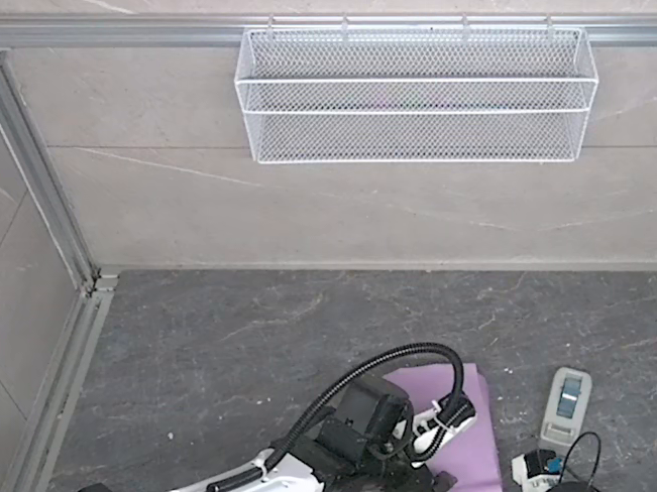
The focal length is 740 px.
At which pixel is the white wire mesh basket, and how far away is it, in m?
(528, 100), 0.903 m
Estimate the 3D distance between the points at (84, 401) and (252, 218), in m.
0.379
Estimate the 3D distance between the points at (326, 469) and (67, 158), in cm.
72.9
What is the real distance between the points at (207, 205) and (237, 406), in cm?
33.1
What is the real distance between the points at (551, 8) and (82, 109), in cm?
65.4
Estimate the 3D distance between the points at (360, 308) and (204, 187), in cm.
30.7
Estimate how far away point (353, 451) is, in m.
0.709
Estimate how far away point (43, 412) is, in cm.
111.2
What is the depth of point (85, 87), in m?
1.009
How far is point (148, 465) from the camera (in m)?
1.002
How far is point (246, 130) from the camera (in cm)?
91.7
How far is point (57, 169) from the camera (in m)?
1.118
